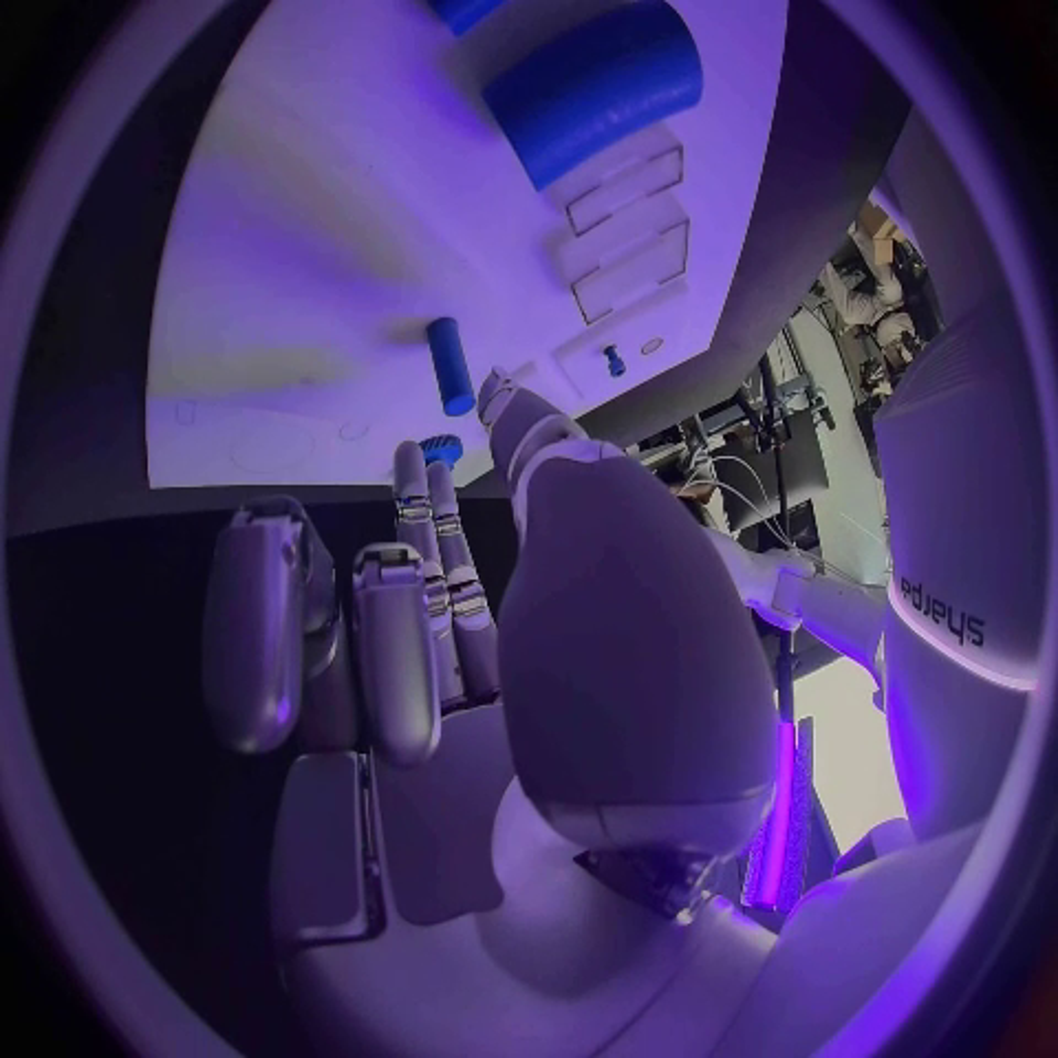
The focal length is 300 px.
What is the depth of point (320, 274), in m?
0.089
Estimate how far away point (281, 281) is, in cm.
8.0
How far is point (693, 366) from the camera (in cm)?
34.6
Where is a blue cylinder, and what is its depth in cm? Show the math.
Position in the image: (450, 364)
Opposite edges: (439, 318), (461, 413)
Size in pixels = √((461 - 439)² + (413 - 318)²) = 98 px
True size ≈ 4.5 cm
Distance = focal length · true size / size in pixels = 300 · 4.5 / 98 = 13.8 cm
